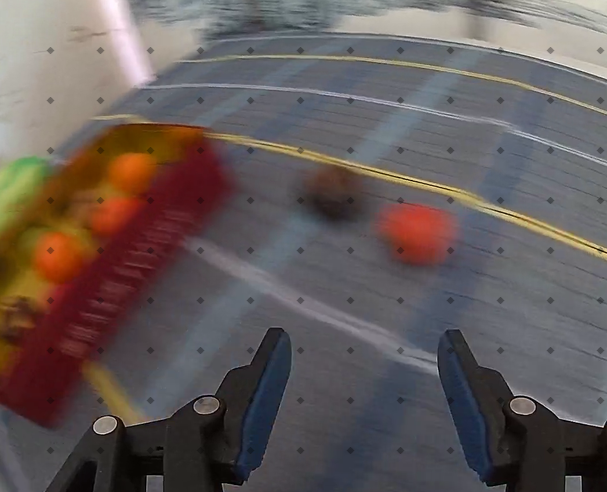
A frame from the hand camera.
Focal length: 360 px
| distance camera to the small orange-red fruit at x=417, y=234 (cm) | 17.1 |
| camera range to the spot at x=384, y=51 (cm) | 43.4 |
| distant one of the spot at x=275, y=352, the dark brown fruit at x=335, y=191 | dark brown fruit at x=335, y=191 |
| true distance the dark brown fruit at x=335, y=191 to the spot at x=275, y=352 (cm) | 13.0 |
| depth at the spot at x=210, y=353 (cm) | 18.0 |
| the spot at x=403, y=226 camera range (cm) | 17.5 |
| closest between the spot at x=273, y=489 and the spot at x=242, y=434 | spot at x=242, y=434 |
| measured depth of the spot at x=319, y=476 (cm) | 12.6 |
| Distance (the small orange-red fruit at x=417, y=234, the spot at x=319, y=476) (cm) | 12.3 |
